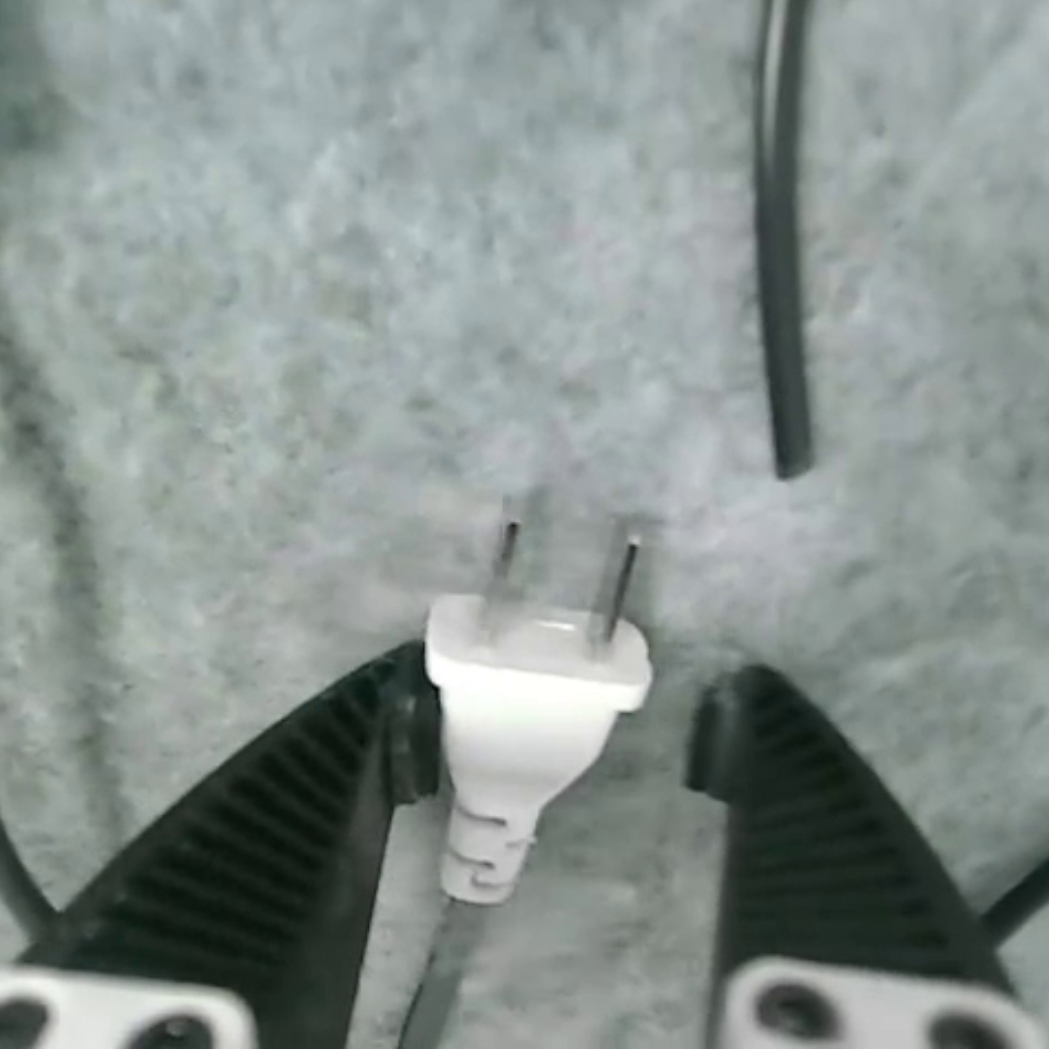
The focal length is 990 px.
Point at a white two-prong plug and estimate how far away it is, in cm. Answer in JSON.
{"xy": [534, 682], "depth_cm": 11.3}
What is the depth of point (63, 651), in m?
0.12
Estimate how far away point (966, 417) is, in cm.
10.8
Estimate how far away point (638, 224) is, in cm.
9.9
